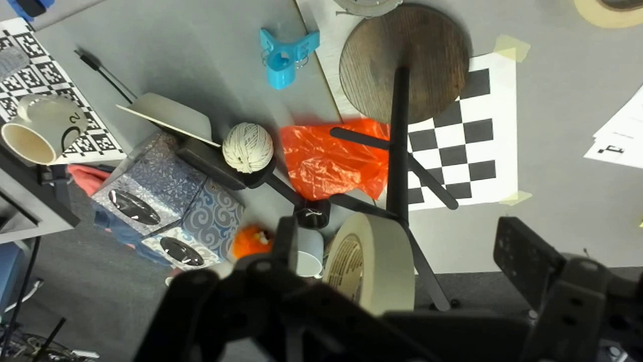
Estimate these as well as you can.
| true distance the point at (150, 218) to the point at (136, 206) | 32 mm |
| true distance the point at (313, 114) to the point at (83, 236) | 2834 mm |
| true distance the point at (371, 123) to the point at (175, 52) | 316 mm |
